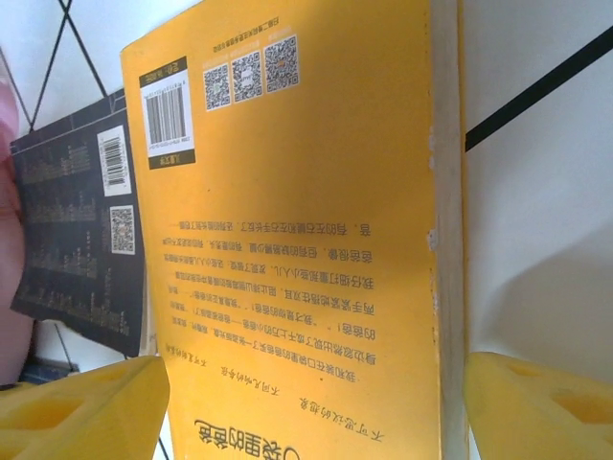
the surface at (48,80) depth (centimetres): 24.8
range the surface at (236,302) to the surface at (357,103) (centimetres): 7.9
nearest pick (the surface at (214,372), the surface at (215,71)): surface at (215,71)
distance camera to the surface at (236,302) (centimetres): 13.4
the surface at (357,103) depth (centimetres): 9.4
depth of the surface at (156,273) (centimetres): 16.6
